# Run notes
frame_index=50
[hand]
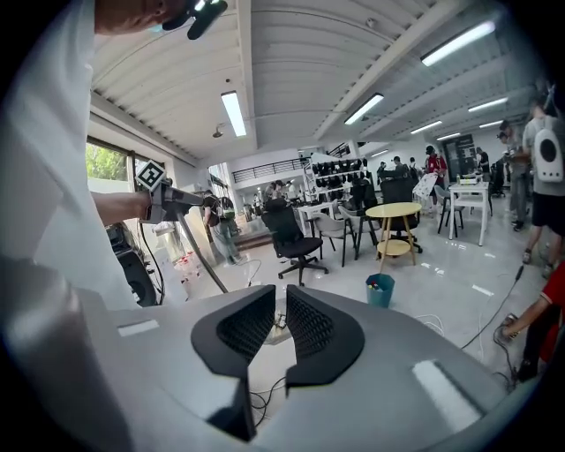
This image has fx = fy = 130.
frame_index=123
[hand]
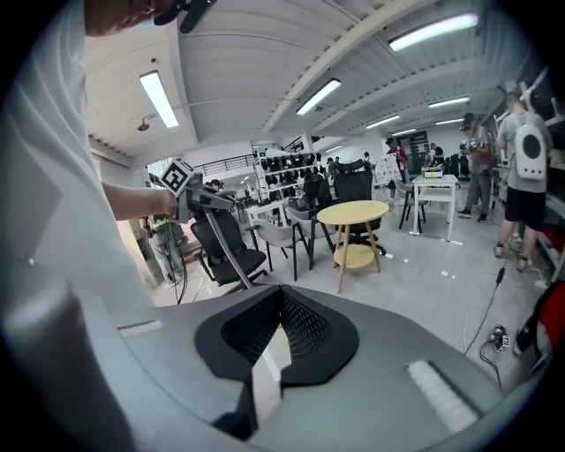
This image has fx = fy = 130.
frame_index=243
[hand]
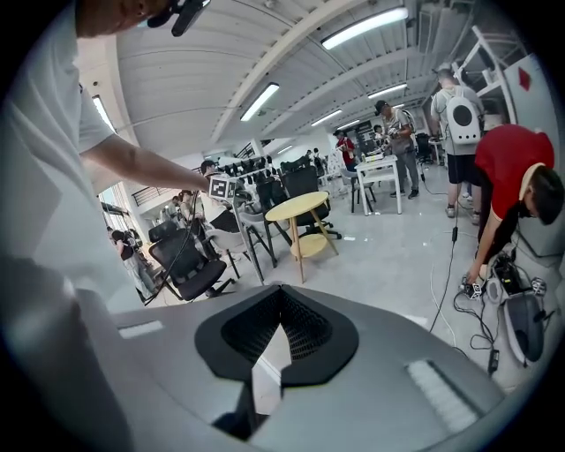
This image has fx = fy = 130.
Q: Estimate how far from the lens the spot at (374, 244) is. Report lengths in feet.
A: Close to 4.2 ft.
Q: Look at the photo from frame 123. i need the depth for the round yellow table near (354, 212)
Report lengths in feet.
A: About 3.2 ft from the camera.
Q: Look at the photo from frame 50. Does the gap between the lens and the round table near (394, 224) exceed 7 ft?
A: Nope.
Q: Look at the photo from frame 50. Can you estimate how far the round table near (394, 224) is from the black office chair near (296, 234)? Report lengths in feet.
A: Estimated: 4.5 ft.
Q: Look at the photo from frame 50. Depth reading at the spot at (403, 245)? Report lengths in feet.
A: 3.9 ft or so.
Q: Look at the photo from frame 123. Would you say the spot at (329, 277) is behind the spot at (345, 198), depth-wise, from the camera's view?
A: Nope.
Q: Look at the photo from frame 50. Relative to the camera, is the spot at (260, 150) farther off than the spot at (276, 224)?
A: Yep.
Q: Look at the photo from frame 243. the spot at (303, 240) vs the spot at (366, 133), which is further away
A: The spot at (366, 133) lies farther out.
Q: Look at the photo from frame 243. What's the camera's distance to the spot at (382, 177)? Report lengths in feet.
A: Its depth is about 5.0 ft.
